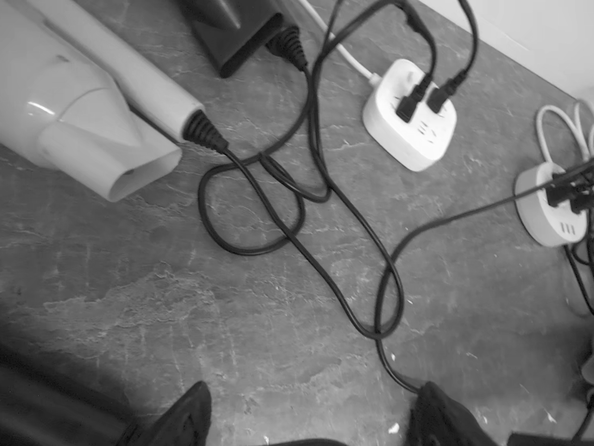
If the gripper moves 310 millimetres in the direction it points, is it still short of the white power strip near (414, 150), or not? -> no
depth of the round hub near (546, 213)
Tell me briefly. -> Maybe 344 millimetres.
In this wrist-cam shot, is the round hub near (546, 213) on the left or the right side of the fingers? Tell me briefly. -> Right, that's it.
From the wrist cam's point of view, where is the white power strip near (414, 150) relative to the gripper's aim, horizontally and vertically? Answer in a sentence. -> Adjust 104 millimetres right and 41 millimetres up.
